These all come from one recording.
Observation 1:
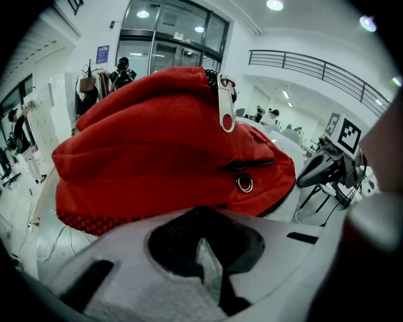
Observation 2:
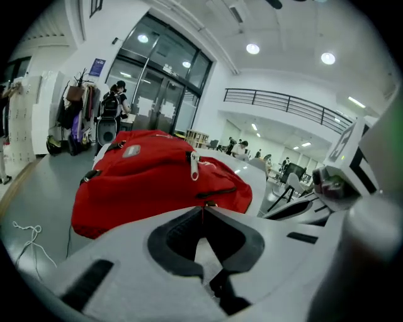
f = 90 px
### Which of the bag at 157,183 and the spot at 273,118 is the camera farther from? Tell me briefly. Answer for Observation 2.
The spot at 273,118.

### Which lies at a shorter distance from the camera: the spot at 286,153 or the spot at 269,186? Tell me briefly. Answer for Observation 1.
The spot at 269,186, by the look of it.

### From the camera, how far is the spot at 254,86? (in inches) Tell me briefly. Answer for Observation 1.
Approximately 152.4 in.

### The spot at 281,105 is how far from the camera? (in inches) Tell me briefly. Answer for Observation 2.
The camera is 113.1 in from the spot at 281,105.

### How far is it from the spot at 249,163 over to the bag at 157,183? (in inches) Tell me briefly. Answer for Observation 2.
Looks like 65.8 in.

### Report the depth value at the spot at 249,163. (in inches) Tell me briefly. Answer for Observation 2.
The depth is 60.4 in.

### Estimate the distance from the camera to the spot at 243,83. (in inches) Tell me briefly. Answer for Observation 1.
Depth: 135.4 in.

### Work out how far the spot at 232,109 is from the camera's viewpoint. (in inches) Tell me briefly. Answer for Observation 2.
The camera is 162.6 in from the spot at 232,109.

